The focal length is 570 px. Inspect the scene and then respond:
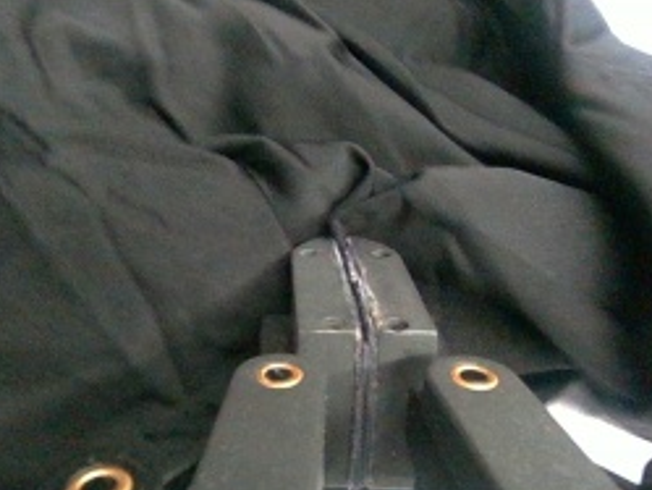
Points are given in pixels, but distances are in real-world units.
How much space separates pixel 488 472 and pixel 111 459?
0.127 feet

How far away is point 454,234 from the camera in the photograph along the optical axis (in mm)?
166

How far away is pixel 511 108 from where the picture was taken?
0.698 feet

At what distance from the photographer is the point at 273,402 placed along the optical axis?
68 mm

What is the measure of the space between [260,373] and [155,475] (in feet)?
0.066

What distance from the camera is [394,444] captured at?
0.087m

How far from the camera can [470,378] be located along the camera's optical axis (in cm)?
7.6

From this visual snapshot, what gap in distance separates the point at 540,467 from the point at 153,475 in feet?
0.128

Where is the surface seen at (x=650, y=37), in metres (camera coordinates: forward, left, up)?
(0.314, -0.173, 0.111)

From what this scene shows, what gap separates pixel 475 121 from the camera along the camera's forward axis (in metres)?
0.207

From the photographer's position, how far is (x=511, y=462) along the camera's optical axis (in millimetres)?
59

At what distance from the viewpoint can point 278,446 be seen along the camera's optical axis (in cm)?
6.1

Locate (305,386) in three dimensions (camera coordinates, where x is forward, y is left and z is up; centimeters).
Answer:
(7.2, 0.3, -1.8)

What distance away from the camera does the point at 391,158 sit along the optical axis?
0.620ft

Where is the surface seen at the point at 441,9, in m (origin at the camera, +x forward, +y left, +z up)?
(0.237, -0.047, 0.097)
